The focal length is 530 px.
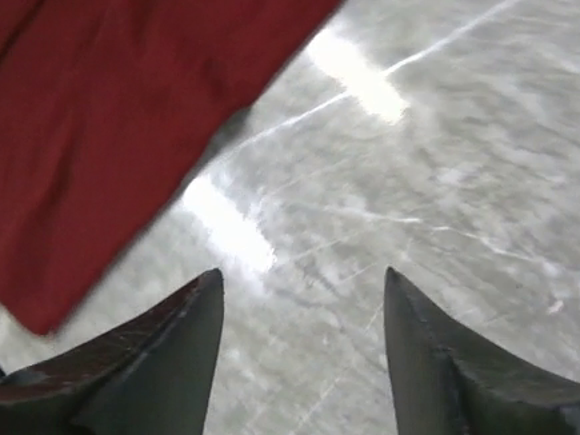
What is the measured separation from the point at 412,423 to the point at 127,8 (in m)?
0.322

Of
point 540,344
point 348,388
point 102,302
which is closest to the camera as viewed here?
point 540,344

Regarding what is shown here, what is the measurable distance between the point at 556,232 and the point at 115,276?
264mm

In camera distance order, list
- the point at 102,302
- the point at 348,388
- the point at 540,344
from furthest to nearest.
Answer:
the point at 102,302, the point at 348,388, the point at 540,344

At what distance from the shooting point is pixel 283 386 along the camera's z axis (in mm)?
308

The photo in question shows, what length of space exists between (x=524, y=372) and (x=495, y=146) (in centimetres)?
22.1

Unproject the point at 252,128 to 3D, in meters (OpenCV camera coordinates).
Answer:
(-0.022, -0.053, 0.316)

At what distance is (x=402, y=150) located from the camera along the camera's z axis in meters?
0.290

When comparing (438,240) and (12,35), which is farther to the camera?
(12,35)

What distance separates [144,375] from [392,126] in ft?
0.766

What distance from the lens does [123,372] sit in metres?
0.081

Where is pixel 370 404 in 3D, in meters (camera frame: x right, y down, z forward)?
(0.045, 0.106, 0.293)

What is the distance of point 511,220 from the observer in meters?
0.272

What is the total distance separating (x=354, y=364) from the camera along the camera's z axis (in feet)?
0.970

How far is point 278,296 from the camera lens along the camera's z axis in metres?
0.309

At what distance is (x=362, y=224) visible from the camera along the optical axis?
29.6cm

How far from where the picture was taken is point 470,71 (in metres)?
0.280

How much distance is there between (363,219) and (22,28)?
0.878ft

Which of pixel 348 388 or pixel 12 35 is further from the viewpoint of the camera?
pixel 12 35

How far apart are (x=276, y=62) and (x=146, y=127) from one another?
0.304ft

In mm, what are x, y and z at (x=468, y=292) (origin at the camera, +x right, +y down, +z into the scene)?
(97, 41, 278)

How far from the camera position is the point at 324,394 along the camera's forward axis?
300 mm

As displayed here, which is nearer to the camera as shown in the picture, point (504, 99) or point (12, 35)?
point (504, 99)
